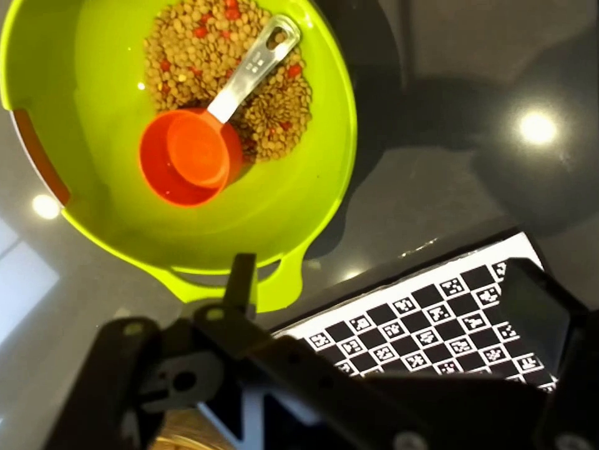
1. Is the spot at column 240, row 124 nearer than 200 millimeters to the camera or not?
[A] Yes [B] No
B
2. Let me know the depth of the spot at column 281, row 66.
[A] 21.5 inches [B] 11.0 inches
B
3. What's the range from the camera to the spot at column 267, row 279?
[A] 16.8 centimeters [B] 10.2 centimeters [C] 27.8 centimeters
C
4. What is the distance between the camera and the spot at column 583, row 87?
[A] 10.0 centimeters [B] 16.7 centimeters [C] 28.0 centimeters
C
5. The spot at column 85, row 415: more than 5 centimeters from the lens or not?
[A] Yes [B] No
A
